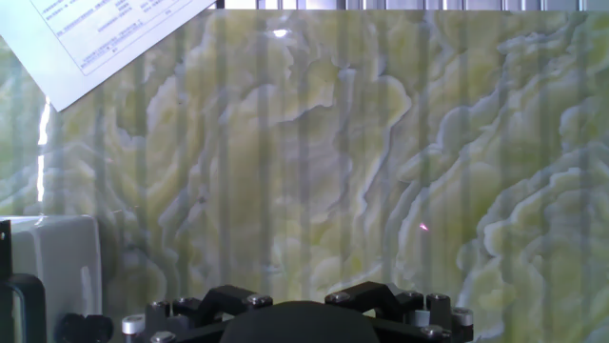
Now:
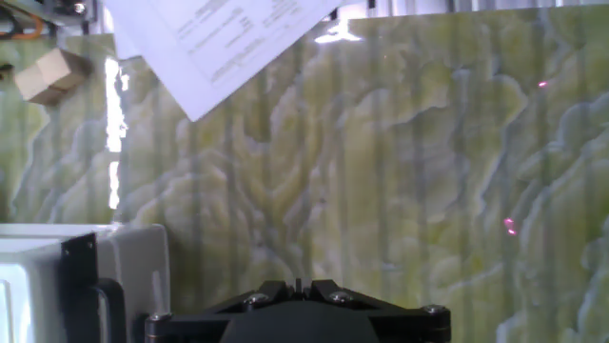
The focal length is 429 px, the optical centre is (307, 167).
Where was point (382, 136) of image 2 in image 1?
[266, 134]
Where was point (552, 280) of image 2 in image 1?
[429, 281]
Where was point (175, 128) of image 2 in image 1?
[38, 117]
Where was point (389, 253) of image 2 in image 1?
[271, 256]
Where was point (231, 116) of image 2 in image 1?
[103, 107]
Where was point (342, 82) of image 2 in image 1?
[226, 75]
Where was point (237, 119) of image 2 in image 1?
[109, 110]
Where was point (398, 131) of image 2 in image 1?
[284, 128]
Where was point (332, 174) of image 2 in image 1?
[214, 172]
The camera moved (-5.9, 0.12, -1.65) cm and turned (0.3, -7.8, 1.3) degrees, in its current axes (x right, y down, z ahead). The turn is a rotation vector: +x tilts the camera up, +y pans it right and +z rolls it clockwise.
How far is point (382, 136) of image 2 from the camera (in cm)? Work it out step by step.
Same point in image 1: (266, 134)
Lens distortion: small
Without the rotation = (266, 134) rotated by (-0.3, 7.8, -1.3) degrees = (324, 137)
Parallax in x = 324 - 382 = -58 px
Pixels from centre = 324 - 307 = 17 px
Depth = (focal length * move right - pixels from centre * move ahead) / parallax = (429 * (-5.9) - 17 * (-1.65)) / (-58) = (-2531.1 - (-28.05)) / (-58) = -2503.05 / (-58) = 43.2 cm
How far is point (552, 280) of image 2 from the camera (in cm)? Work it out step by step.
Same point in image 1: (429, 281)
Lens distortion: small
Without the rotation = (429, 281) rotated by (-0.3, 7.8, -1.3) degrees = (498, 286)
Parallax in x = 498 - 552 = -54 px
Pixels from centre = 498 - 307 = 191 px
Depth = (focal length * move right - pixels from centre * move ahead) / parallax = (429 * (-5.9) - 191 * (-1.65)) / (-54) = (-2531.1 - (-315.15)) / (-54) = -2215.95 / (-54) = 41.0 cm
